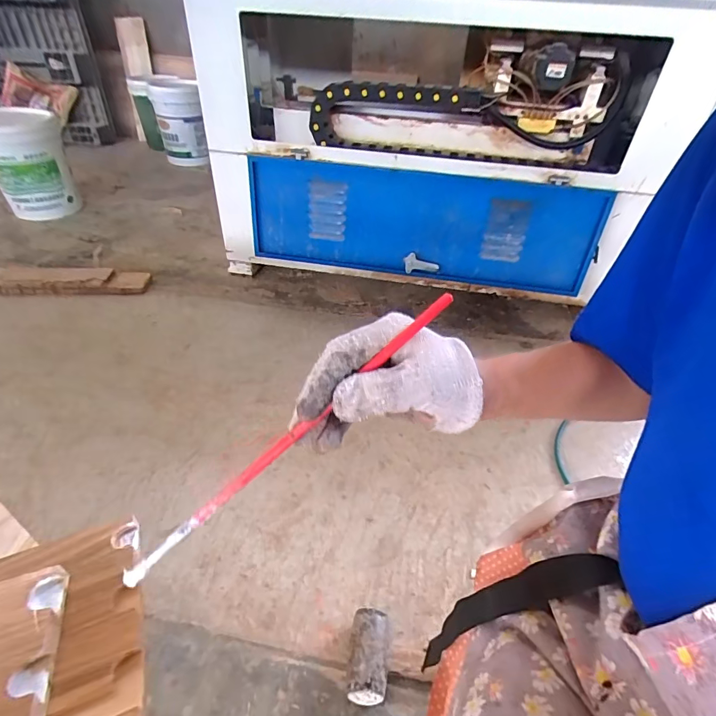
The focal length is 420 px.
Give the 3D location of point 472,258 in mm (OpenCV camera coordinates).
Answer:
(335, -291, 1224)

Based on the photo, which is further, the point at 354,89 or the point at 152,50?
the point at 152,50

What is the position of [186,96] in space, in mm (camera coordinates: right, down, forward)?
(-873, -1328, 2122)

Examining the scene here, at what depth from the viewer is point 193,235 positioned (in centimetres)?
165.4

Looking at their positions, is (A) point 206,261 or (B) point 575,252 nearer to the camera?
(B) point 575,252

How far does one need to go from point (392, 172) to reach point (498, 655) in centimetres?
111.4

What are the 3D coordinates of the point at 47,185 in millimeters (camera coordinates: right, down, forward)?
(-1184, -656, 1590)

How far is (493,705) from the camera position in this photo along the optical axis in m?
0.270

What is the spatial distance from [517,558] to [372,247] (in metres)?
1.003

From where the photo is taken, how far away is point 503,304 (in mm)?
1350

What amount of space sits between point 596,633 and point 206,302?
1.220m

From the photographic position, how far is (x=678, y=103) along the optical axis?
37.51 inches

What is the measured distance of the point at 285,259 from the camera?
131.6 cm

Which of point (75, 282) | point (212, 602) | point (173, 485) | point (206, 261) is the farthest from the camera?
point (206, 261)

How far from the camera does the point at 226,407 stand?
0.972m

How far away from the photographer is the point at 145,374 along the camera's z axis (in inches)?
41.03

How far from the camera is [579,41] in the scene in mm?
1069

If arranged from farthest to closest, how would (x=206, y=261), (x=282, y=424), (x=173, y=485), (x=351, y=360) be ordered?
1. (x=206, y=261)
2. (x=282, y=424)
3. (x=173, y=485)
4. (x=351, y=360)

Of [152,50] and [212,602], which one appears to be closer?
[212,602]

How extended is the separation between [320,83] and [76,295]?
1.140 metres

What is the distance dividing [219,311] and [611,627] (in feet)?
3.865

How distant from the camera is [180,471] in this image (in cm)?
80.8

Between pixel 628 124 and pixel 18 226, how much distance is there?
2125mm
